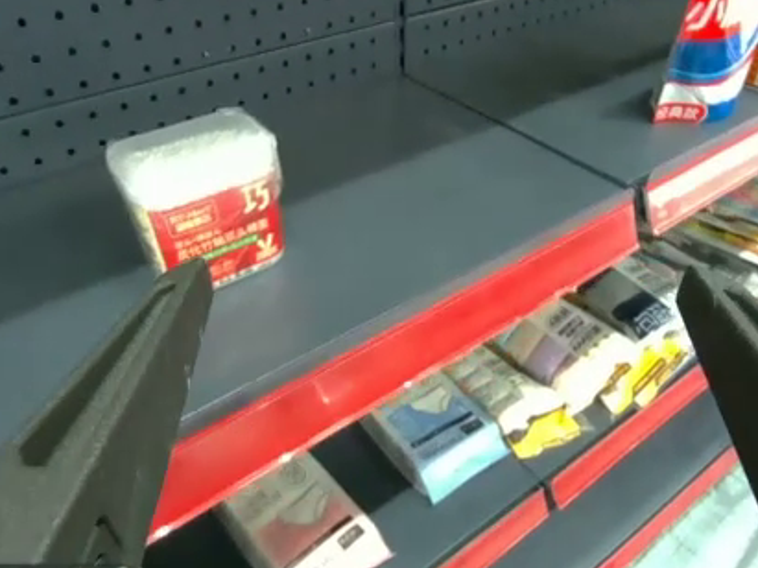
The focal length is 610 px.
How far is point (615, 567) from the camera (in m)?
1.122
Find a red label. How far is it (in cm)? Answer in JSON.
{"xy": [222, 227], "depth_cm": 37.1}
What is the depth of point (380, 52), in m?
0.641
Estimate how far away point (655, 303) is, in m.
0.843
